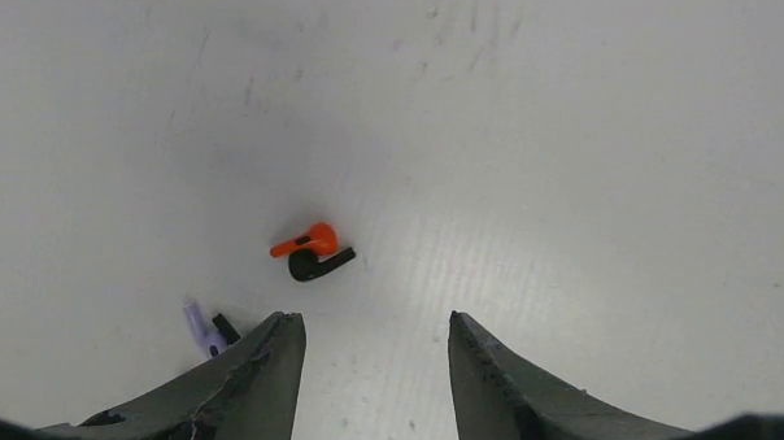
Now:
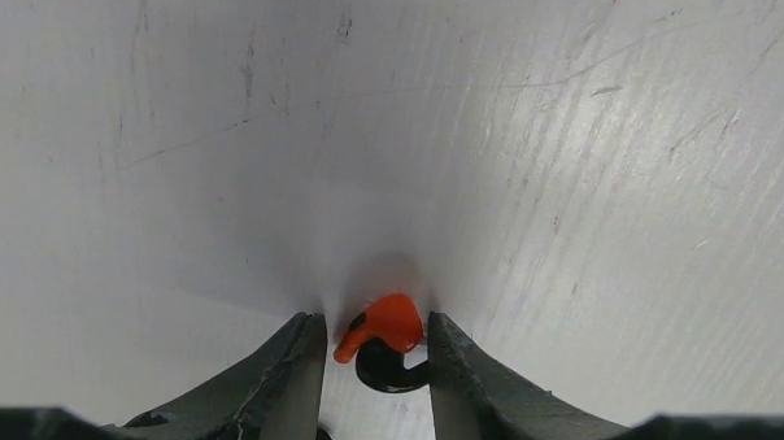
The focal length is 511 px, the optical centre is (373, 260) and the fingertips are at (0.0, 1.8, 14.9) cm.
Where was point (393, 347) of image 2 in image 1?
[316, 249]
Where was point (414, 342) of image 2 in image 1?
[332, 250]
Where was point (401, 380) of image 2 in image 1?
[318, 267]
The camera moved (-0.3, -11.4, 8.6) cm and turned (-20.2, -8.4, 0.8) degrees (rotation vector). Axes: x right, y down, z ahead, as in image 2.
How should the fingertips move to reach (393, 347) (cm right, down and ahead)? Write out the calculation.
In image 1: (316, 249)
Lens distortion: small
Corrected for the turn = (316, 249) rotated by (20.2, 8.4, -0.8) degrees = (389, 60)
Parallax in y = 60 - 347 = -287 px
Pixels from centre = 60 - 260 = -200 px
Depth = (focal length · move down - pixels from centre · move ahead) / parallax = (511 · (-11.4) - (-200) · 8.6) / (-287) = (-5825.4 - (-1720)) / (-287) = -4105.4 / (-287) = 14.3 cm
Right of the camera = (x - centre x) · depth / focal length = (393 - 373) · 14.3 / 511 = 0.6 cm
Down from the camera = (y - centre y) · depth / focal length = (347 - 260) · 14.3 / 511 = 2.4 cm
From the fingertips = (right, down, depth) - fingertips = (0.6, 2.4, 14.3) - (0.0, 1.8, 14.9) = (0.6, 0.6, -0.6) cm
Is that point where the fingertips would close? yes
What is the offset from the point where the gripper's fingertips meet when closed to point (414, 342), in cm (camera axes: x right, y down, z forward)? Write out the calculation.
In image 1: (332, 250)
Lens distortion: small
Corrected for the turn = (332, 250) rotated by (20.2, 8.4, -0.8) degrees = (406, 60)
Parallax in y = 60 - 342 = -282 px
Pixels from centre = 60 - 260 = -200 px
Depth = (focal length · move down - pixels from centre · move ahead) / parallax = (511 · (-11.4) - (-200) · 8.6) / (-282) = (-5825.4 - (-1720)) / (-282) = -4105.4 / (-282) = 14.6 cm
Right of the camera = (x - centre x) · depth / focal length = (414 - 373) · 14.6 / 511 = 1.2 cm
Down from the camera = (y - centre y) · depth / focal length = (342 - 260) · 14.6 / 511 = 2.3 cm
From the fingertips = (right, down, depth) - fingertips = (1.2, 2.3, 14.6) - (0.0, 1.8, 14.9) = (1.2, 0.5, -0.3) cm
Is that point where the fingertips would close? yes
